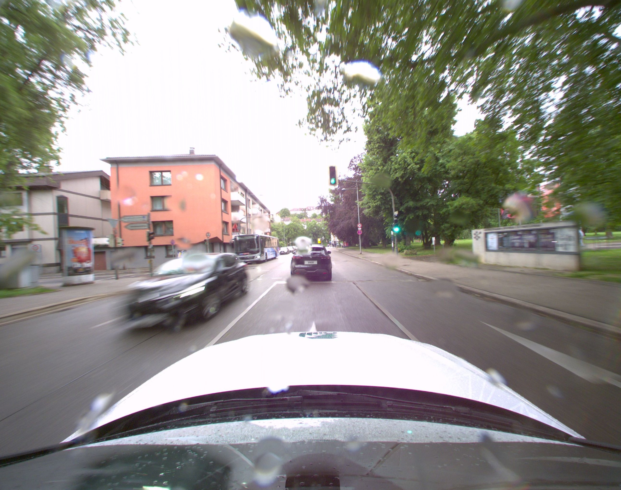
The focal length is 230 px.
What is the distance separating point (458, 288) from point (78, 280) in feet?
60.9

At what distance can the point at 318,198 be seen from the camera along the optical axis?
55.3m

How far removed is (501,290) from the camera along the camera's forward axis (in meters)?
6.61

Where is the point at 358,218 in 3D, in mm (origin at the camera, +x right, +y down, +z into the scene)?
(7008, -4091, 37750)

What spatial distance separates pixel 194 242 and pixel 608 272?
29.1 meters

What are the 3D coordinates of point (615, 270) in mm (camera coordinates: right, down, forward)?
(9578, 830, 7402)

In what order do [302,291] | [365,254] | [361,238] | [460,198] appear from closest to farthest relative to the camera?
[302,291]
[460,198]
[365,254]
[361,238]

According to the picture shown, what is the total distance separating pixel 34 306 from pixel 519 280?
15.3m

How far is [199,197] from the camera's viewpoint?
2582 cm

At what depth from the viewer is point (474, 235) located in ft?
42.3

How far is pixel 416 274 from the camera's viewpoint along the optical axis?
443 inches

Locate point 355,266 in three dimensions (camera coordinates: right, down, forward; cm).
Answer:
(278, 157, 1581)

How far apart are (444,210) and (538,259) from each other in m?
14.9

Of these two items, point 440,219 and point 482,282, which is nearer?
point 482,282

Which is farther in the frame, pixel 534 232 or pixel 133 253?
pixel 133 253

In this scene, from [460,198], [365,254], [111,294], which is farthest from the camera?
[365,254]

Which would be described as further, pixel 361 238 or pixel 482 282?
pixel 361 238

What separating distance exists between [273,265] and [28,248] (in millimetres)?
29078

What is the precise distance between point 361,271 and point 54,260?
33.7 meters

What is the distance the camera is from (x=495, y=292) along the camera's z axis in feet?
21.3

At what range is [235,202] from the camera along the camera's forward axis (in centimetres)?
3313

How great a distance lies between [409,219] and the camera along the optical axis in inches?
975

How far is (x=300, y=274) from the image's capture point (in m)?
9.67
